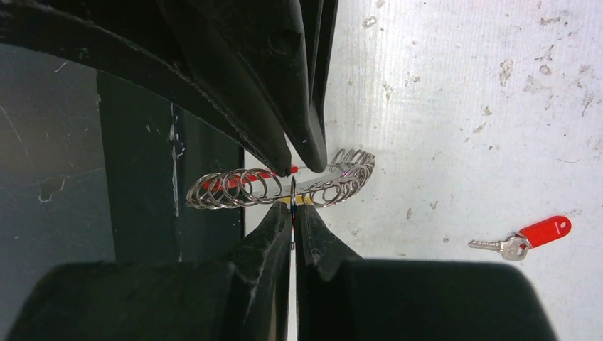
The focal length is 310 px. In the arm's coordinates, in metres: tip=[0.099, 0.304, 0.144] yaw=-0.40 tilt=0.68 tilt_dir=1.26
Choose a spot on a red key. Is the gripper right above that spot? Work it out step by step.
Red key: at (553, 227)
Where the gripper would land: (306, 160)
Error right in the image ≈ 0.230 m
Error up in the image ≈ -0.059 m
Image right, in the arm's axes = (cos(yaw), sin(yaw)) = (cos(-0.40), sin(-0.40)) = (0.921, -0.389)
Image up, in the arm's axes = (-sin(yaw), cos(yaw)) = (0.389, 0.921)
Move = error right · image right + error up · image up = 0.230 · (0.921, -0.389) + (-0.059) · (0.389, 0.921) = (0.189, -0.144) m
Target = tip + move = (0.099, 0.304) + (0.189, -0.144) = (0.288, 0.160) m
Distance to move = √(0.189² + (-0.144)²) = 0.238 m
Lined up (within 0.02 m)? 0.238 ≥ 0.02, so no
